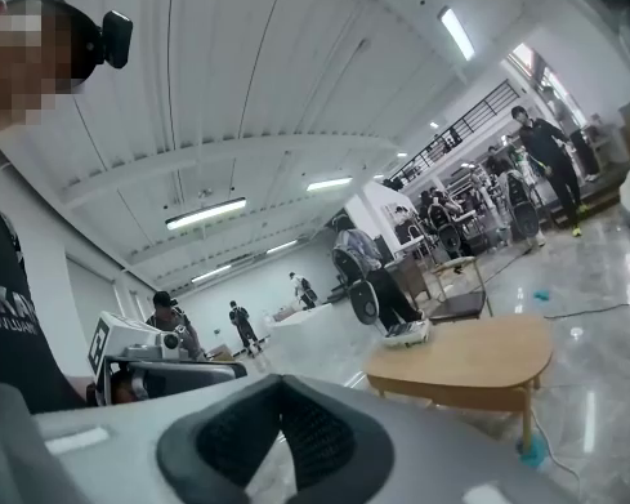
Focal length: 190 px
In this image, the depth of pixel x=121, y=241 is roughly 2.13 m.
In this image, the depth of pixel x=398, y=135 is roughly 3.98 m.
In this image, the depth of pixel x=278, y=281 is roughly 5.50 m.
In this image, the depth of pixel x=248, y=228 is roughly 4.44 m.
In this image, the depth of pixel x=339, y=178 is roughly 3.90 m.
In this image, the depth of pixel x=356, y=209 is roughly 6.06 m.
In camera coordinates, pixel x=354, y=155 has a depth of 3.96 m.
